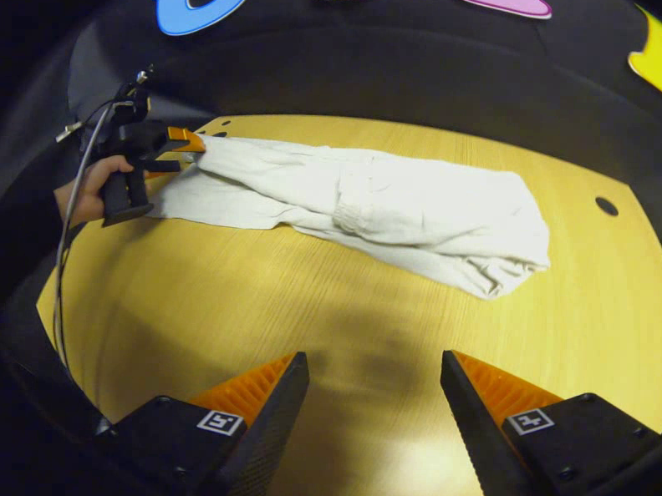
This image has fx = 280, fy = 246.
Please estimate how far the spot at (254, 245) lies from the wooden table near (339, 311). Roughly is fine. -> About 146mm, straight-line.
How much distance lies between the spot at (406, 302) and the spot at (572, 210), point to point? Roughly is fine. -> Around 336mm, point to point.
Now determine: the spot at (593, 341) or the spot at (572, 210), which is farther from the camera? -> That's the spot at (572, 210).
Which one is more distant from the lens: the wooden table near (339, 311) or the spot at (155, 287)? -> The spot at (155, 287) is further.
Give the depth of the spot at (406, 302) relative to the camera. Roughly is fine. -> 259mm.
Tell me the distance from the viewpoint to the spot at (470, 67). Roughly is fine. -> Close to 304mm.
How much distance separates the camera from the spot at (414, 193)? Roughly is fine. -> The depth is 308mm.
